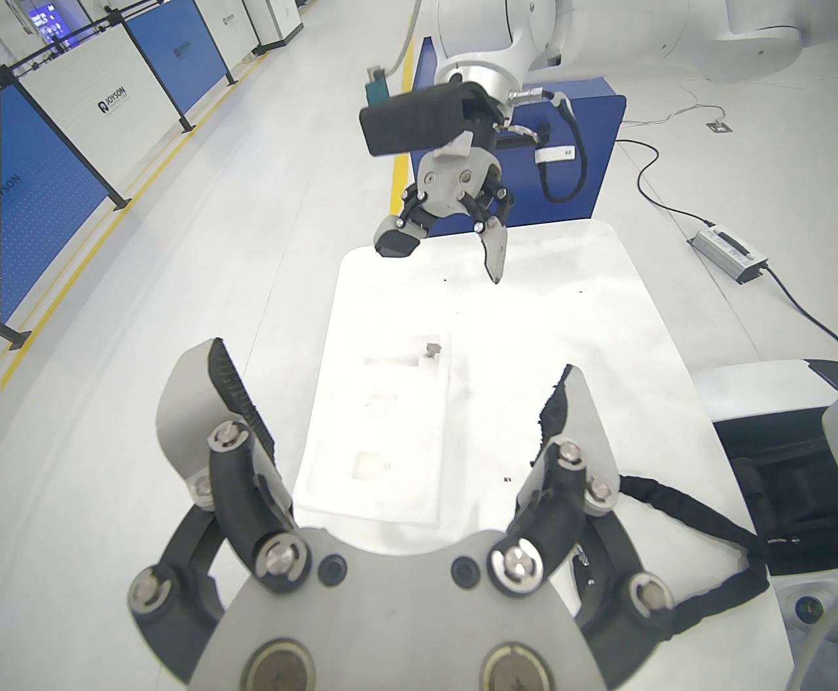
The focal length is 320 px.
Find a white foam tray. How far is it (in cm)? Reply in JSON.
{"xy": [393, 457], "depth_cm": 43.7}
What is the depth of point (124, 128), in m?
2.65
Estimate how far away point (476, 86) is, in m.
0.24
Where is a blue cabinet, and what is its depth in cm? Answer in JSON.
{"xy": [595, 163], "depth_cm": 61.5}
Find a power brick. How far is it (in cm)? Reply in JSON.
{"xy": [728, 254], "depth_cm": 114.4}
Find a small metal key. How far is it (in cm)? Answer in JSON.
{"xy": [431, 350], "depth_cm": 52.2}
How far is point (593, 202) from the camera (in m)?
0.69
